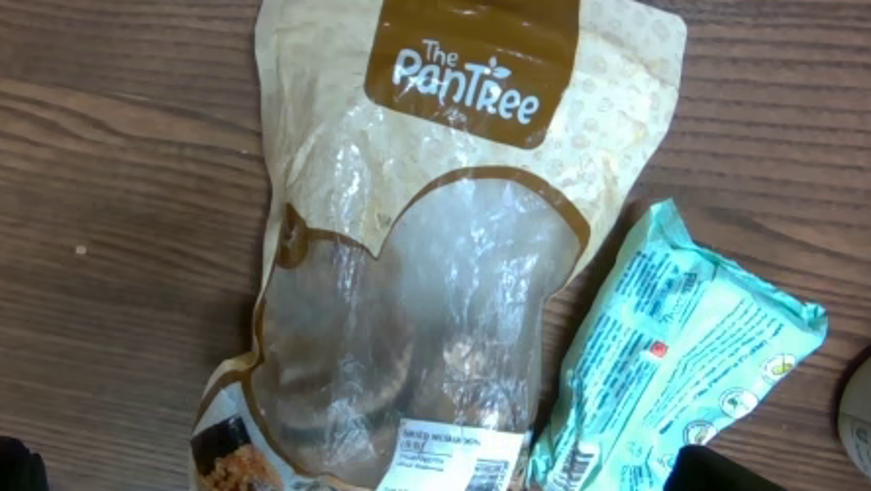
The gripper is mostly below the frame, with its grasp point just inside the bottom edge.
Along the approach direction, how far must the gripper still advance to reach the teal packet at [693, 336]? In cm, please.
About 11.9 centimetres.
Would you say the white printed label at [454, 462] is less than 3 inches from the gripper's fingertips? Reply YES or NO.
NO.
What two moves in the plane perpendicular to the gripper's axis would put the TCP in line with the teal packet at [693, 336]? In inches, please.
Right by 4.9 inches and down by 2.2 inches.
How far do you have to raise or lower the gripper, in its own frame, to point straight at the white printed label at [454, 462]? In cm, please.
Down by 9.7 centimetres.
